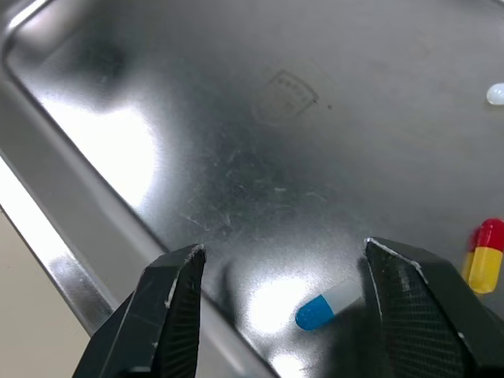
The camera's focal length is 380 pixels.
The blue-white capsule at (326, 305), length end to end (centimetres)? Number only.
2.2
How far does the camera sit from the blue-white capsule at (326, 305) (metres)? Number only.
0.114
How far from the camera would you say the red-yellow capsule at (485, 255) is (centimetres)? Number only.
10.7
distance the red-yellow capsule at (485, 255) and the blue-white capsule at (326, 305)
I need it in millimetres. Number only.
48
